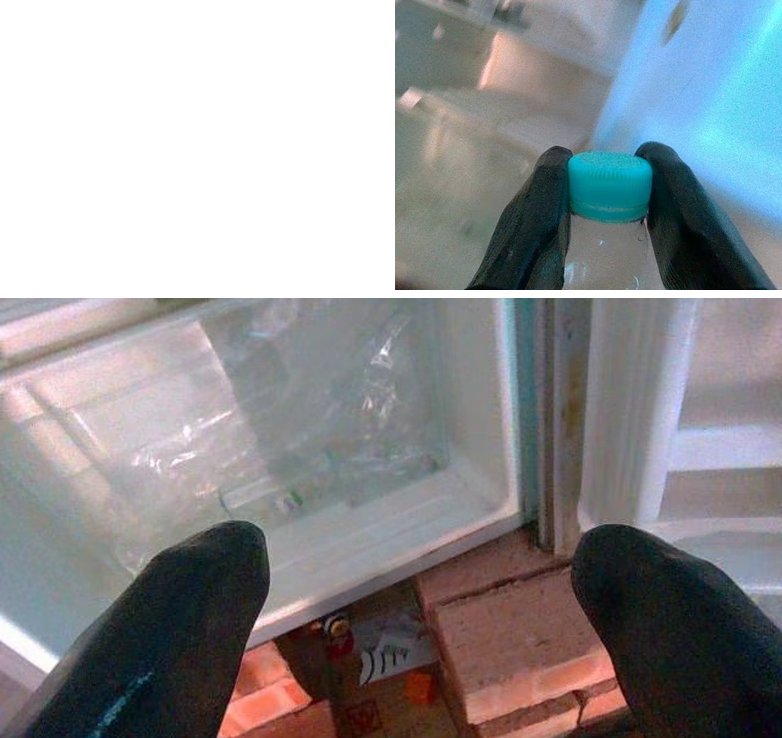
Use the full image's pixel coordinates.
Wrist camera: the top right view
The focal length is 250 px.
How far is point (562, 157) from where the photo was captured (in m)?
0.085

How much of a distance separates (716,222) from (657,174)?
0.022 metres

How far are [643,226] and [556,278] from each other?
35 millimetres

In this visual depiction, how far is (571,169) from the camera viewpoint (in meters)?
0.079

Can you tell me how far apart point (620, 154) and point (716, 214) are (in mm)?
37

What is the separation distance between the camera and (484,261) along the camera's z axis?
0.056 meters

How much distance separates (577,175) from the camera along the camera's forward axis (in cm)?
7.7

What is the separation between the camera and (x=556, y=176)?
7.3cm

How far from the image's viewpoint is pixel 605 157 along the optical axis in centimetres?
8.5

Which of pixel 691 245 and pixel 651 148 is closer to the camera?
pixel 691 245

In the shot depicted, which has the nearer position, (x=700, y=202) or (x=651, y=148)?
(x=700, y=202)

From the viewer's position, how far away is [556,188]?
0.225ft

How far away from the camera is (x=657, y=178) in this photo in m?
0.076

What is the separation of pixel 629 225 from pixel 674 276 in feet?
0.067

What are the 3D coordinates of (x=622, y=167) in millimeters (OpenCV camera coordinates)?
(11, 8, 77)

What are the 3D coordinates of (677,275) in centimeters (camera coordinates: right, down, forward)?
(2.4, 3.5, 6.4)
